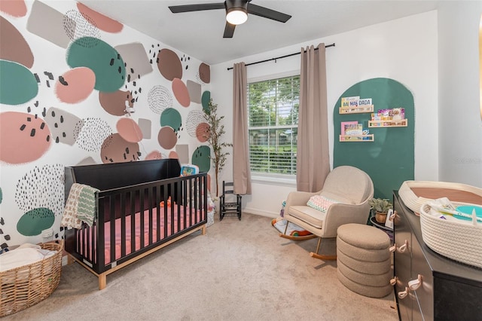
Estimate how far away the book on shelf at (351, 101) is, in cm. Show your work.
Edge pixels: (340, 101), (359, 101)
Physical span ~ 23.8 cm
Span in the image = 359 - 340 = 19 px
Focal length ~ 210 px
Distance from the camera = focal length * physical span / span in the image = 210 * 23.8 / 19 = 263.1 cm
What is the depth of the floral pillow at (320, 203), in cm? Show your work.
Edge pixels: (306, 204), (338, 202)
Physical span ~ 36.1 cm
Span in the image = sqrt((338 - 306)**2 + (204 - 202)**2) = 32 px
Distance from the camera = focal length * physical span / span in the image = 210 * 36.1 / 32 = 236.9 cm
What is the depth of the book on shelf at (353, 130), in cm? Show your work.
Edge pixels: (345, 130), (363, 130)
Physical span ~ 21.8 cm
Span in the image = 363 - 345 = 18 px
Distance from the camera = focal length * physical span / span in the image = 210 * 21.8 / 18 = 254.3 cm
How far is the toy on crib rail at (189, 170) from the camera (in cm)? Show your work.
Edge pixels: (180, 170), (199, 170)
Physical span ~ 25.7 cm
Span in the image = 199 - 180 = 19 px
Distance from the camera = focal length * physical span / span in the image = 210 * 25.7 / 19 = 284.1 cm
